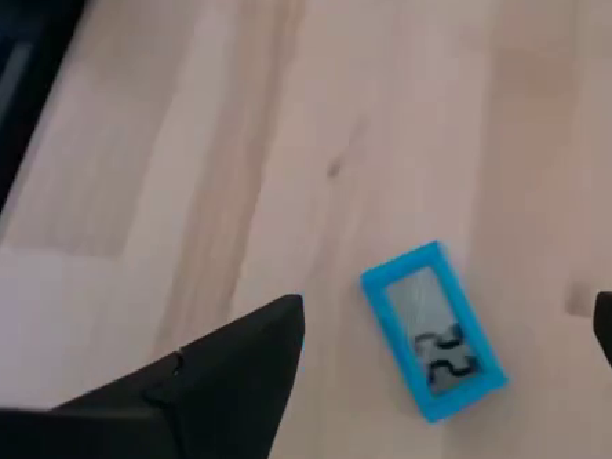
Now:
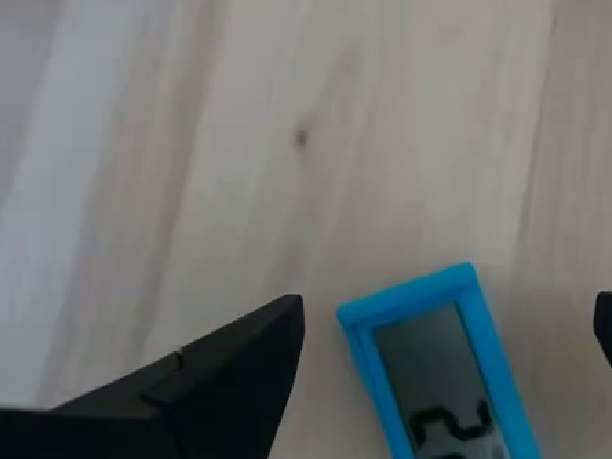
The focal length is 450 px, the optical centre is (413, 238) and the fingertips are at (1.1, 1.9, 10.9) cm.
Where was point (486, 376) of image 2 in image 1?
[456, 309]
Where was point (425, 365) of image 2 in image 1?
[418, 306]
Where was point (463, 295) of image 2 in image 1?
[435, 262]
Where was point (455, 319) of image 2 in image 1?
[432, 276]
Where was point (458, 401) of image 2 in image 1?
[439, 327]
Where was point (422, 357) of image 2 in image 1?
[415, 301]
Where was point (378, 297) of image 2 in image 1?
[385, 265]
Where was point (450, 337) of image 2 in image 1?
[430, 287]
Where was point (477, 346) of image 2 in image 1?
[448, 291]
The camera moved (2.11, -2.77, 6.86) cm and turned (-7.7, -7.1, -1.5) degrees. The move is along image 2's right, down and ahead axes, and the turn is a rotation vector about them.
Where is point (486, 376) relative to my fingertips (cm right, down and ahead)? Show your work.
Same point in image 1: (456, 309)
Lens distortion: small
With the camera's turn undone = (456, 309) rotated by (7.7, 7.1, 1.5) degrees = (511, 250)
Disparity in y = 250 - 376 = -126 px
Pixels from centre = 250 - 238 = 12 px
Depth = (focal length · move down - pixels from centre · move ahead) / disparity = (450 · (-2.77) - 12 · 6.86) / (-126) = (-1246.5 - 82.32) / (-126) = -1328.82 / (-126) = 10.5 cm
Right of the camera = (x - centre x) · depth / focal length = (486 - 413) · 10.5 / 450 = 1.7 cm
Down from the camera = (y - centre y) · depth / focal length = (376 - 238) · 10.5 / 450 = 3.2 cm
Offset = (right, down, depth) - fingertips = (1.7, 3.2, 10.5) - (1.1, 1.9, 10.9) = (0.6, 1.3, -0.4) cm
Between the fingers? maybe
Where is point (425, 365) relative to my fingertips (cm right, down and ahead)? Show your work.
Same point in image 1: (418, 306)
Lens distortion: small
With the camera's turn undone = (418, 306) rotated by (7.7, 7.1, 1.5) degrees = (473, 246)
Disparity in y = 246 - 365 = -119 px
Pixels from centre = 246 - 238 = 8 px
Depth = (focal length · move down - pixels from centre · move ahead) / disparity = (450 · (-2.77) - 8 · 6.86) / (-119) = (-1246.5 - 54.88) / (-119) = -1301.38 / (-119) = 10.9 cm
Right of the camera = (x - centre x) · depth / focal length = (425 - 413) · 10.9 / 450 = 0.3 cm
Down from the camera = (y - centre y) · depth / focal length = (365 - 238) · 10.9 / 450 = 3.1 cm
Offset = (right, down, depth) - fingertips = (0.3, 3.1, 10.9) - (1.1, 1.9, 10.9) = (-0.8, 1.2, 0.0) cm
Between the fingers? maybe
